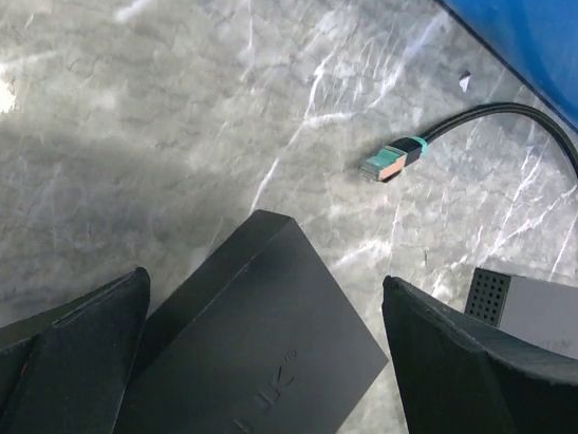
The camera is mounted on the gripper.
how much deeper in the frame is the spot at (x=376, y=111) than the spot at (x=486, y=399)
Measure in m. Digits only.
0.136
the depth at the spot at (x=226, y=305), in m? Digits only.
0.144
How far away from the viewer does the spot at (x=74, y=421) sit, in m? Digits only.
0.095
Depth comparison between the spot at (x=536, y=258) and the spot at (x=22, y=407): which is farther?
spot at (x=536, y=258)
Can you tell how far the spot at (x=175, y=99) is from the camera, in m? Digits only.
0.150
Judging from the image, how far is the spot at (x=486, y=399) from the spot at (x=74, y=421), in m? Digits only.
0.091
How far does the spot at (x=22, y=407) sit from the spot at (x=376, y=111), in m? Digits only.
0.187
